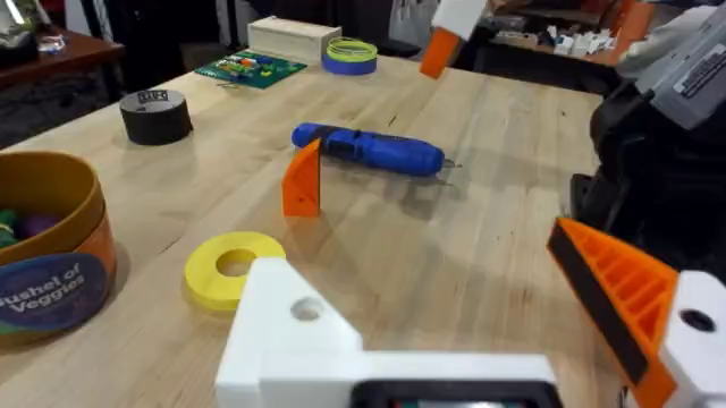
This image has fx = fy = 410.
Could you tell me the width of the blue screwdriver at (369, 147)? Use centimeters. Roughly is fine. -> 4 centimeters
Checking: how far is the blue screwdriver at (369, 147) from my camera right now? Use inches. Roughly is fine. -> 21 inches
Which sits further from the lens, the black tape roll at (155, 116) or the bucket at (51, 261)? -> The black tape roll
